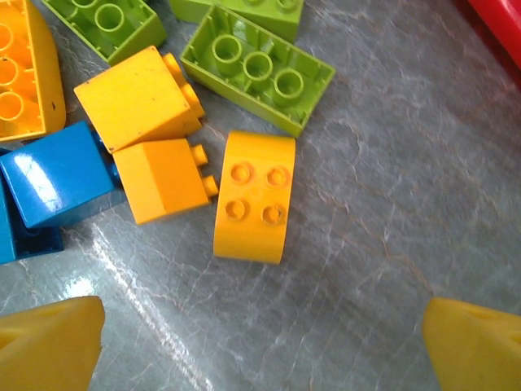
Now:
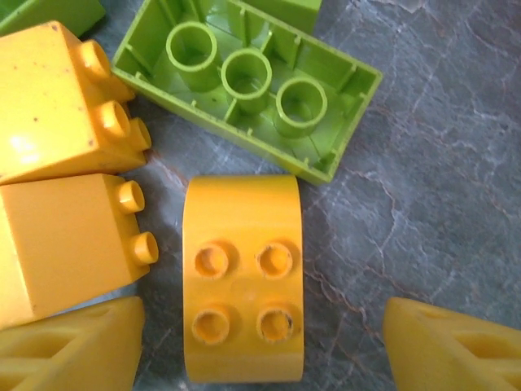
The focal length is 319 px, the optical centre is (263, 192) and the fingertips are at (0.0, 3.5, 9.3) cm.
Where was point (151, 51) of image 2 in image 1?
[200, 51]
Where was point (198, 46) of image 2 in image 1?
[228, 49]
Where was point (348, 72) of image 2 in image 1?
[316, 68]
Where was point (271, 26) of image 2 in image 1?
[273, 39]
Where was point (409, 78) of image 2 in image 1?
[358, 58]
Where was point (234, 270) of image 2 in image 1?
[251, 180]
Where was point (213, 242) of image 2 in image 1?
[241, 162]
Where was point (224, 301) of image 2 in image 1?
[243, 197]
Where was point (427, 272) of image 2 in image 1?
[384, 177]
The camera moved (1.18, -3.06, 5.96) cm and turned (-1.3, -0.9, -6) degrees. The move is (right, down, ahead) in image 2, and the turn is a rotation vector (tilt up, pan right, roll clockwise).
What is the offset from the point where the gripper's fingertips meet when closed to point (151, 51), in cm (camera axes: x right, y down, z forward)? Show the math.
In image 1: (200, 51)
Lens distortion: small
With the camera's turn undone = (200, 51) rotated by (1.3, 0.9, 6) degrees = (220, 37)
Shift in x = 220 - 151 = 69 px
Pixels from centre = 220 - 263 = -43 px
Depth = (focal length * move right - pixels from centre * move ahead) / shift = (319 * 1.18 - (-43) * 5.96) / 69 = (376.42 - (-256.28)) / 69 = 632.7 / 69 = 9.2 cm
Right of the camera = (x - centre x) * depth / focal length = (151 - 263) * 9.2 / 319 = -3.2 cm
Down from the camera = (y - centre y) * depth / focal length = (51 - 192) * 9.2 / 319 = -4.1 cm
From the fingertips = (right, down, depth) - fingertips = (-3.2, -4.1, 9.2) - (0.0, 3.5, 9.3) = (-3.2, -7.6, -0.1) cm
Would closing now pinch that exact spot? no
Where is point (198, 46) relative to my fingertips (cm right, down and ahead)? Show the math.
In image 1: (228, 49)
Lens distortion: small
With the camera's turn undone = (228, 49) rotated by (1.3, 0.9, 6) degrees = (248, 38)
Shift in x = 248 - 198 = 50 px
Pixels from centre = 248 - 263 = -15 px
Depth = (focal length * move right - pixels from centre * move ahead) / shift = (319 * 1.18 - (-15) * 5.96) / 50 = (376.42 - (-89.4)) / 50 = 465.82 / 50 = 9.3 cm
Right of the camera = (x - centre x) * depth / focal length = (198 - 263) * 9.3 / 319 = -1.9 cm
Down from the camera = (y - centre y) * depth / focal length = (46 - 192) * 9.3 / 319 = -4.3 cm
From the fingertips = (right, down, depth) - fingertips = (-1.9, -4.3, 9.3) - (0.0, 3.5, 9.3) = (-1.9, -7.8, 0.0) cm
Would closing now pinch that exact spot? no
